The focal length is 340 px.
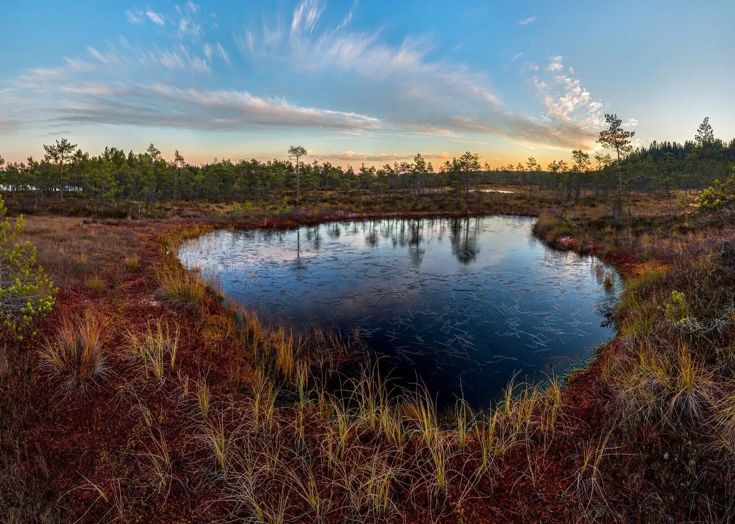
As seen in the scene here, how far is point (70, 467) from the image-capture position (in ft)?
12.4

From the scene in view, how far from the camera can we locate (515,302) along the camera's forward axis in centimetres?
1191

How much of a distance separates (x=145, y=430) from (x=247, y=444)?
146 centimetres

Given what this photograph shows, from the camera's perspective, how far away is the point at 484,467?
4069 millimetres

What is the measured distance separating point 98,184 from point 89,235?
1499 inches

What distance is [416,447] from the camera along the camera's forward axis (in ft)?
14.3

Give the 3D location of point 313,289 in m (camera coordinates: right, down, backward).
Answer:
(-2.15, 1.09, -13.17)

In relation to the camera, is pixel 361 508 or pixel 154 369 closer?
pixel 361 508

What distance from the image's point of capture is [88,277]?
393 inches

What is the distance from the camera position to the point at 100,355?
5.63 meters

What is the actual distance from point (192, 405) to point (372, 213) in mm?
39359

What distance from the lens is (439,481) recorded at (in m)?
3.75

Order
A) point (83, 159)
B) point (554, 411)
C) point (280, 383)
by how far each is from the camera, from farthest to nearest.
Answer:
point (83, 159) > point (280, 383) > point (554, 411)

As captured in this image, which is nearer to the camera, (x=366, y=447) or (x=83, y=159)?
(x=366, y=447)

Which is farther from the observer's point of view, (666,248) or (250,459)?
(666,248)

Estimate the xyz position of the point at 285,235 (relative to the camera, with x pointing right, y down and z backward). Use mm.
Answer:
(-6591, -2082, -26588)

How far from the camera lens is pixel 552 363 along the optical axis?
7860 millimetres

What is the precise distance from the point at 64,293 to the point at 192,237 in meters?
16.6

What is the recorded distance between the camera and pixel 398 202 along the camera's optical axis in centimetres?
5218

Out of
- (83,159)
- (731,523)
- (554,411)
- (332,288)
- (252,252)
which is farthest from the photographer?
(83,159)

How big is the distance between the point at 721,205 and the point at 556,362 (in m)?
4.51

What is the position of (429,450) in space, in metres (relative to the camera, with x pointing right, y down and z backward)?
(0.80, 2.46, -4.44)

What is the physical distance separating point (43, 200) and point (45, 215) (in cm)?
1888
